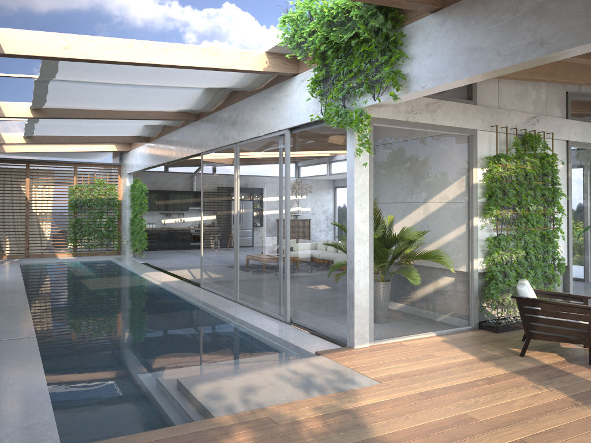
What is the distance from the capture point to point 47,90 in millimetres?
7819

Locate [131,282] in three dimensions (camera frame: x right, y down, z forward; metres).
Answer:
(-3.64, 1.37, 11.40)

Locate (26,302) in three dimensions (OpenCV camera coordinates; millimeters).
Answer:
(-4492, 1353, 8538)

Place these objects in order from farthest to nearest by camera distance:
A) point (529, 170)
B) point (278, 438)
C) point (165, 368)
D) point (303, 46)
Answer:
point (529, 170) → point (303, 46) → point (165, 368) → point (278, 438)

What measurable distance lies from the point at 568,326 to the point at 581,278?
3142 millimetres

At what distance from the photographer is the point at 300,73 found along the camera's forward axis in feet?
22.5

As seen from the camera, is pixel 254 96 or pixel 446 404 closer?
pixel 446 404

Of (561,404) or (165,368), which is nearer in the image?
(561,404)

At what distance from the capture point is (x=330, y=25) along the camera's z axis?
17.8 ft

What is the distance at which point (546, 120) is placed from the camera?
749 centimetres

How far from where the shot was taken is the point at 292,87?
7005 millimetres

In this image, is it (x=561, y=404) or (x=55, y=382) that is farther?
(x=55, y=382)

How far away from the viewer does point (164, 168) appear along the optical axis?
1998cm

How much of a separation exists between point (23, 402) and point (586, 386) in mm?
4854

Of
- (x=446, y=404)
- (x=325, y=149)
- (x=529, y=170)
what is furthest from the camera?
(x=529, y=170)

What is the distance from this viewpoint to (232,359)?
570 centimetres

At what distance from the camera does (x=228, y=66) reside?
6.38 metres

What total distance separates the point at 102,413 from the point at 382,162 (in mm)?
3922

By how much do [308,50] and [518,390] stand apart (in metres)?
4.14

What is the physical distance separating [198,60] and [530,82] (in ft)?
15.4

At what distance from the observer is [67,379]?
16.4ft

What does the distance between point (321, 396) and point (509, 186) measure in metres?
4.21

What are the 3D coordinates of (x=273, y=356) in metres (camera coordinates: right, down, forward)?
(-0.25, 1.53, 5.82)
